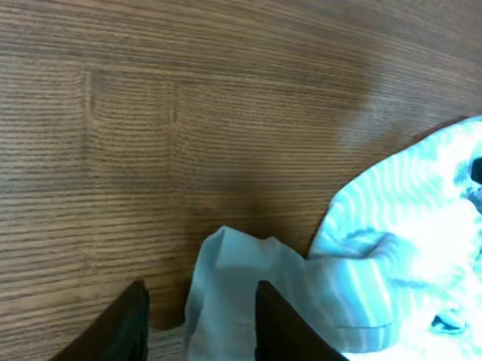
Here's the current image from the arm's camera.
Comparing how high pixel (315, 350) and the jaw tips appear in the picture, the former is lower.
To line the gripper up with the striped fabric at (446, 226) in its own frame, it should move 17.3 centimetres to the right and 5.8 centimetres down.
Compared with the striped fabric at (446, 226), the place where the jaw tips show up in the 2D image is lower.
